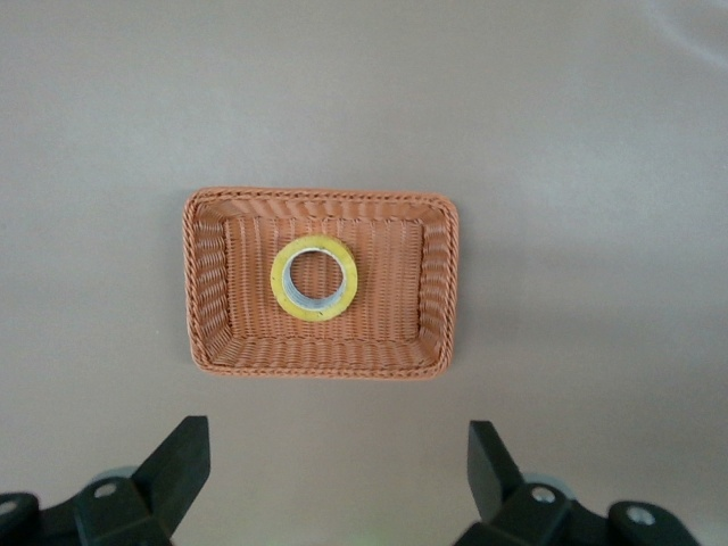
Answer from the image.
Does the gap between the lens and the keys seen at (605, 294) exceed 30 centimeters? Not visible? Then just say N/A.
N/A
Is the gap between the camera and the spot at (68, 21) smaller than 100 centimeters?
Yes
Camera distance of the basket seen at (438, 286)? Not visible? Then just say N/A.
58.8 centimeters
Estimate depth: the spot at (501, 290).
63.7 centimeters
